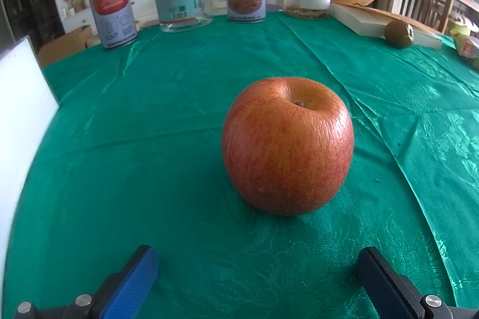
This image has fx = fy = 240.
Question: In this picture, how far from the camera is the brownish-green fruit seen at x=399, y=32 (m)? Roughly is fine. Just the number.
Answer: 0.26

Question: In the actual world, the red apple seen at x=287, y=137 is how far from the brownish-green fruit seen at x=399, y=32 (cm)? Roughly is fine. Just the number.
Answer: 33

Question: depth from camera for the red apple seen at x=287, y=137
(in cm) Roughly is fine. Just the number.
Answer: 9

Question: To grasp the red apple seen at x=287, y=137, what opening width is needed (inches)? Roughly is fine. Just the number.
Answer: 2

